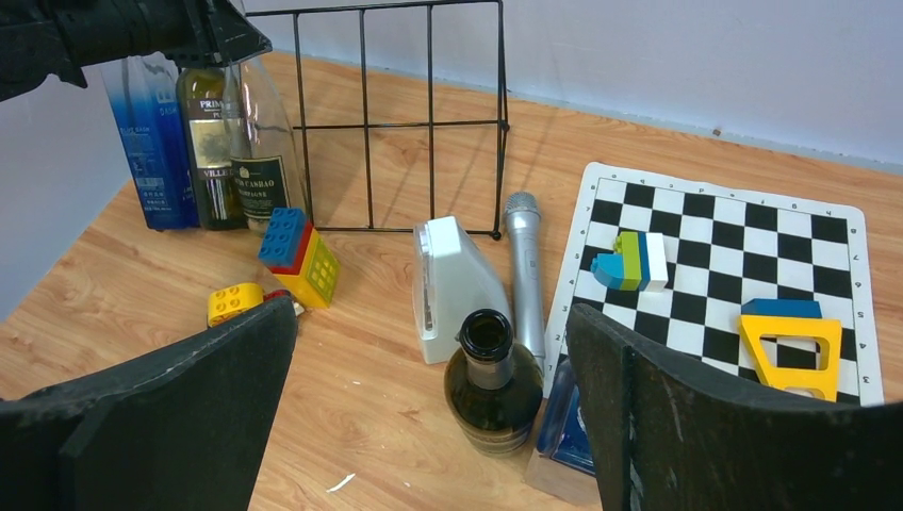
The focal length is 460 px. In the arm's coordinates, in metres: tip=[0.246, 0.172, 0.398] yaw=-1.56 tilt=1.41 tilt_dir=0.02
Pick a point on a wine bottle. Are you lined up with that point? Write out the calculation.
Wine bottle: pixel (493, 375)
Going straight down, the gripper lands at: (474, 423)
Offset right in the image ≈ 0.016 m
Offset up in the image ≈ 0.014 m
Image right, in the arm's axes = (cos(yaw), sin(yaw)) = (cos(-1.56), sin(-1.56)) = (0.011, -1.000)
Image up, in the arm's axes = (-sin(yaw), cos(yaw)) = (1.000, 0.011)
Move = offset right * image right + offset up * image up = 0.016 * (0.011, -1.000) + 0.014 * (1.000, 0.011) = (0.014, -0.016) m
Goal = tip + move = (0.246, 0.172) + (0.014, -0.016) = (0.260, 0.156) m
Distance to move = sqrt(0.014^2 + (-0.016)^2) = 0.021 m
Lined up (within 0.02 m)? 0.021 >= 0.02, so no
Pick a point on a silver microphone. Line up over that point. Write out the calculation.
Silver microphone: pixel (522, 212)
Going straight down, the gripper lands at: (474, 423)
Offset right in the image ≈ 0.058 m
Offset up in the image ≈ 0.273 m
Image right, in the arm's axes = (cos(yaw), sin(yaw)) = (cos(-1.56), sin(-1.56)) = (0.011, -1.000)
Image up, in the arm's axes = (-sin(yaw), cos(yaw)) = (1.000, 0.011)
Move = offset right * image right + offset up * image up = 0.058 * (0.011, -1.000) + 0.273 * (1.000, 0.011) = (0.274, -0.055) m
Goal = tip + move = (0.246, 0.172) + (0.274, -0.055) = (0.520, 0.117) m
Distance to move = sqrt(0.274^2 + (-0.055)^2) = 0.279 m
Lined up before moving (within 0.02 m)? 0.279 >= 0.02, so no
